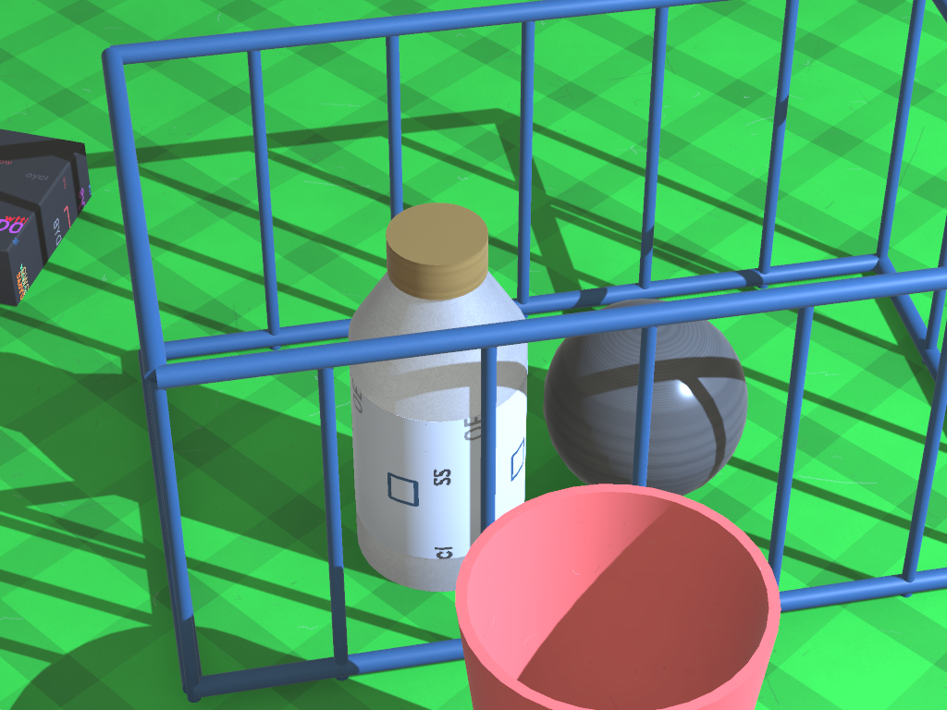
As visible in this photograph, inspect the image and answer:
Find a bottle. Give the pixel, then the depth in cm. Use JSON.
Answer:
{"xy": [432, 402], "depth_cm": 67.9}

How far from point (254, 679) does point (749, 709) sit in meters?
0.179

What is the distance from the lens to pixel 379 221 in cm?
87.9

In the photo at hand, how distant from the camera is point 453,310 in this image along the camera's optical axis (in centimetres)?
67.3

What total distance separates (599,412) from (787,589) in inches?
3.29

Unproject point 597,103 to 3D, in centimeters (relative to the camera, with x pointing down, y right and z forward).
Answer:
(-10.3, 5.1, 94.0)

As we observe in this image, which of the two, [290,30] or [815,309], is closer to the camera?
[290,30]

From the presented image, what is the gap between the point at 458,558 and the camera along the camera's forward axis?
723 mm

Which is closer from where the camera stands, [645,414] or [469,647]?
[469,647]

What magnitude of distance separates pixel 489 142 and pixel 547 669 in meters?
0.329

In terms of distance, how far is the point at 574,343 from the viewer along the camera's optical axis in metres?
0.737

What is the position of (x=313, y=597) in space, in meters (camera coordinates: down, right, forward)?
(0.077, -0.051, 0.730)

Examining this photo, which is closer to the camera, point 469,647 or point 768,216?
point 469,647

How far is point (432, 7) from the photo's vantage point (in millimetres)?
995

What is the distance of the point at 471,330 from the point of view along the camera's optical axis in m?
0.624

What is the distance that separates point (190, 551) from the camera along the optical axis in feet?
2.445

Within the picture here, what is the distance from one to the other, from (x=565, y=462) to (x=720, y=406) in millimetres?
56

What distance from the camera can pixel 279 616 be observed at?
72.4cm
